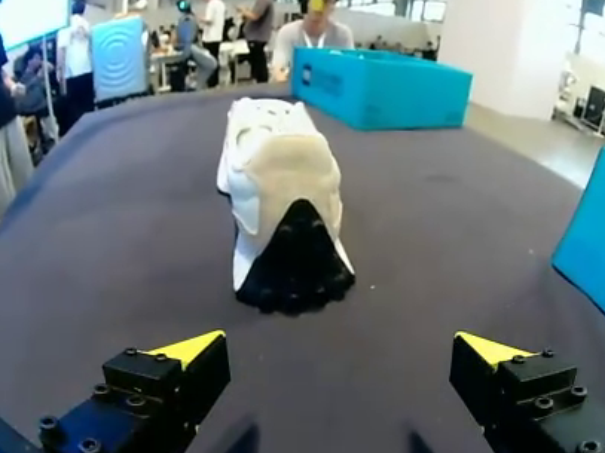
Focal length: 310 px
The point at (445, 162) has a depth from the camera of 0.46 meters.
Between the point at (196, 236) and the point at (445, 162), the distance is 0.39 meters.
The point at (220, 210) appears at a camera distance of 0.33 meters.
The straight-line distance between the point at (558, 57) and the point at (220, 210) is 6.72 meters.
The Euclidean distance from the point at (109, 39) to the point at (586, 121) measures 8.15 meters.
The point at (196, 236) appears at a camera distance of 0.29 meters.
